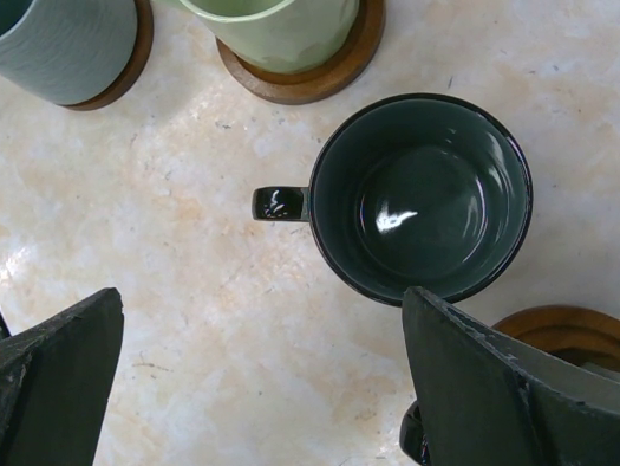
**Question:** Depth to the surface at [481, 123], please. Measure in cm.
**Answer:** It's 21.2 centimetres away.

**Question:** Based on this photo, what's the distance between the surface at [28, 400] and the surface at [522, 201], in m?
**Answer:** About 0.186 metres apart.

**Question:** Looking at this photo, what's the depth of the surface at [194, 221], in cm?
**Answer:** Its depth is about 34.2 centimetres.

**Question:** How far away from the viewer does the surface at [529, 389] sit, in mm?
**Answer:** Looks like 82 millimetres.

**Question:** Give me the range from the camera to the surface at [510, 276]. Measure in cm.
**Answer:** Roughly 29.6 centimetres.

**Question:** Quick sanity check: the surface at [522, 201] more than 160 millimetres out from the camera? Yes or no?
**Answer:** yes

